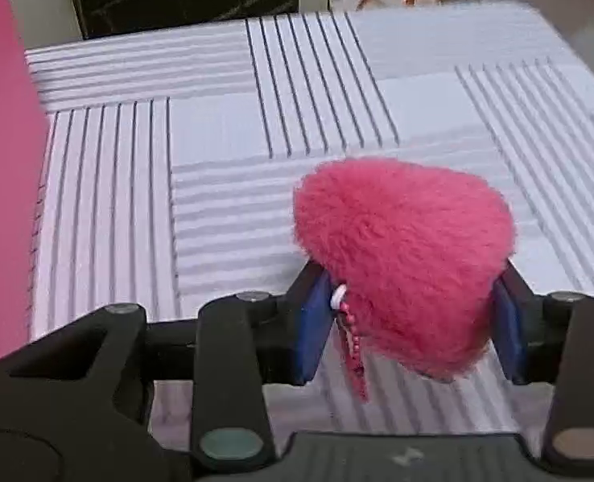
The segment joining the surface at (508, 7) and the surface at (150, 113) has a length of 28 cm.
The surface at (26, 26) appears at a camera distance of 98 cm.
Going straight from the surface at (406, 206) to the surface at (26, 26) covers 106 cm.
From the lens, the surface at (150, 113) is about 34 cm away.
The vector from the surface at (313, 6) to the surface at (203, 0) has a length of 42 cm.
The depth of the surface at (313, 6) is 119 cm.
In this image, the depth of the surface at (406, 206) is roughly 15 cm.
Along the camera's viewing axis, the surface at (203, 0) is 83 cm out.
